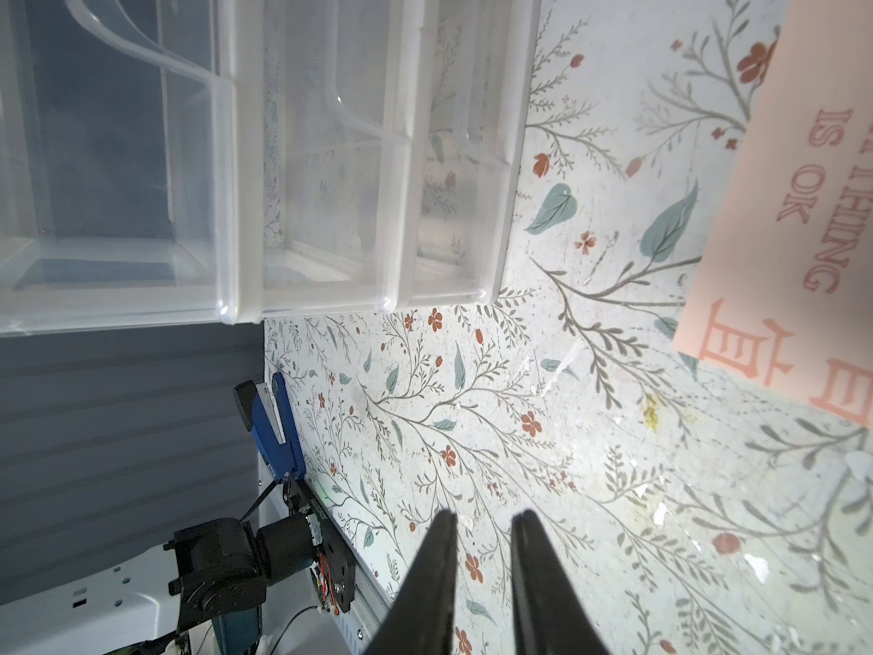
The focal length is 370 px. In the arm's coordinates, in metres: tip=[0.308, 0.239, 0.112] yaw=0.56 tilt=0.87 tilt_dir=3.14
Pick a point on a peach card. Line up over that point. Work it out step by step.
Peach card: at (859, 298)
Going straight down, the gripper lands at: (648, 434)
Offset right in the image ≈ 0.067 m
Offset up in the image ≈ 0.057 m
Image right, in the arm's axes = (cos(yaw), sin(yaw)) = (cos(0.56), sin(0.56)) = (0.847, 0.531)
Image up, in the arm's axes = (-sin(yaw), cos(yaw)) = (-0.531, 0.847)
Move = offset right * image right + offset up * image up = 0.067 * (0.847, 0.531) + 0.057 * (-0.531, 0.847) = (0.026, 0.084) m
Goal = tip + move = (0.308, 0.239) + (0.026, 0.084) = (0.334, 0.323) m
Distance to move = sqrt(0.026^2 + 0.084^2) = 0.088 m
Lined up before the move (within 0.02 m)? 0.088 >= 0.02, so no
